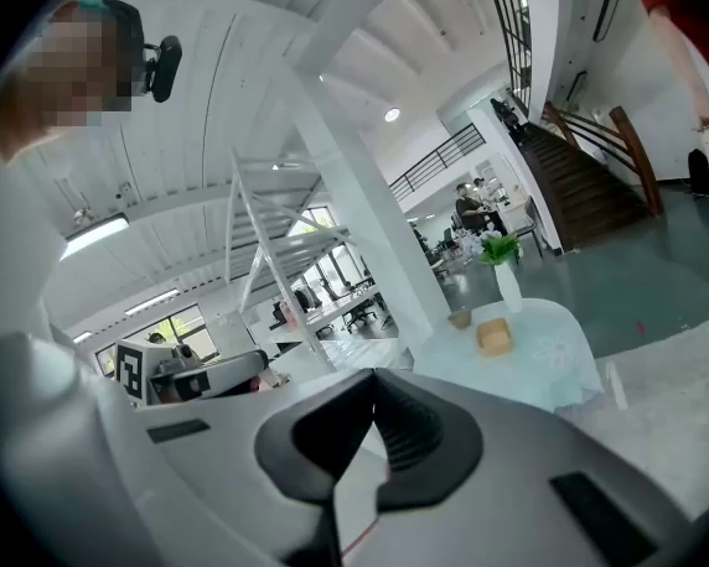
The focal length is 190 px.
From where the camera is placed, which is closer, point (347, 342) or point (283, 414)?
point (283, 414)

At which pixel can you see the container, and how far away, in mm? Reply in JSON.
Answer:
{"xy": [495, 337], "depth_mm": 535}

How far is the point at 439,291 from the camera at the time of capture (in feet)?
3.192

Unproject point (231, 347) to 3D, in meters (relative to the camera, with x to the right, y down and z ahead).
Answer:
(-2.852, 1.477, 3.877)

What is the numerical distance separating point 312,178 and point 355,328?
2.886 meters

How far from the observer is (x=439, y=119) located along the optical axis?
3.717 meters

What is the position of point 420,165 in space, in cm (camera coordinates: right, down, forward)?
(186.9, -343.4, 461.4)

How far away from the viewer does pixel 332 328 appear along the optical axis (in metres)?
4.089

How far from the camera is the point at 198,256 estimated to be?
287.7 centimetres

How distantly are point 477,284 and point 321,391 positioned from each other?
274.9cm

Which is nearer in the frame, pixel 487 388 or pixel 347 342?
pixel 487 388

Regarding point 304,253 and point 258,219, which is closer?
point 258,219

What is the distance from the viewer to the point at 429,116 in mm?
3845

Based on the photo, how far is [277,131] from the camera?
150.8cm

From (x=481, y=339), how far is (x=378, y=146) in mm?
6226

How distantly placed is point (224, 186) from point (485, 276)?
11.768 ft

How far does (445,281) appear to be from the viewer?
122.84 inches

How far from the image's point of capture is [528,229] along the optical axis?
1740 mm
